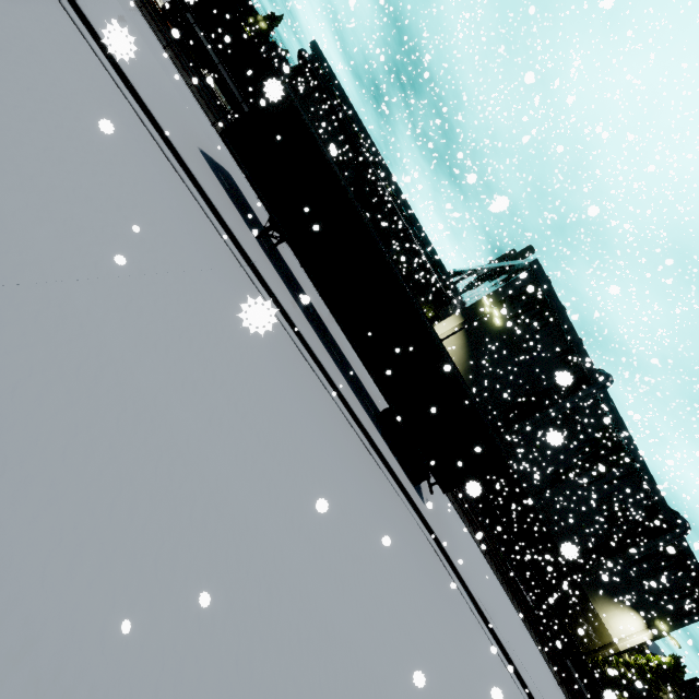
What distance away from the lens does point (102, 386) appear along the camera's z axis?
366cm

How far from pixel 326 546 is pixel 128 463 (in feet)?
12.3

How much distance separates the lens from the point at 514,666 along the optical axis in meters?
12.5

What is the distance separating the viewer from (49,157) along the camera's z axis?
4.95m

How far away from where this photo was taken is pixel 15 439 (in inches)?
106

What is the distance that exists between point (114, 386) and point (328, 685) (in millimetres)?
4350

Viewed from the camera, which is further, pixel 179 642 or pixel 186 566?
pixel 186 566

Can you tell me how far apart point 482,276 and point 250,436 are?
1582 inches

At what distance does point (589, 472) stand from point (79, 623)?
41272mm

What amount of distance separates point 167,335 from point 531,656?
21.3 metres

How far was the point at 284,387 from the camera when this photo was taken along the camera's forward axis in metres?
8.07

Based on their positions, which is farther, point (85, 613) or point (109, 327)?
point (109, 327)

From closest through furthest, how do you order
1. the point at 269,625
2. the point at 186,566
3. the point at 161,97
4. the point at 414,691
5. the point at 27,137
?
the point at 186,566
the point at 269,625
the point at 27,137
the point at 414,691
the point at 161,97

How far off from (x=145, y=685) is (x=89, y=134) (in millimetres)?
8031

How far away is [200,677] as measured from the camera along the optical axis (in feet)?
9.70

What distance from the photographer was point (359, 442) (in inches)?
439

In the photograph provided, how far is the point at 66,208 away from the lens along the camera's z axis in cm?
468

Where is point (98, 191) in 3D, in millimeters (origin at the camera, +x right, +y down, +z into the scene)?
(-4015, -2528, 5598)

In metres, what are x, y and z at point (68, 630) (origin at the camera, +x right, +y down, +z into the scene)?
(-1.90, 1.90, 2.36)

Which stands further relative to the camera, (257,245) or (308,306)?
(308,306)

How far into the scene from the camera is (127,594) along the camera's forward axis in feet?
9.20

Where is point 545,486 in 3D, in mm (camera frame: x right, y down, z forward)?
(19528, 13653, 34812)

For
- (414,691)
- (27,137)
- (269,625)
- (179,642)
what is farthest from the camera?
(414,691)
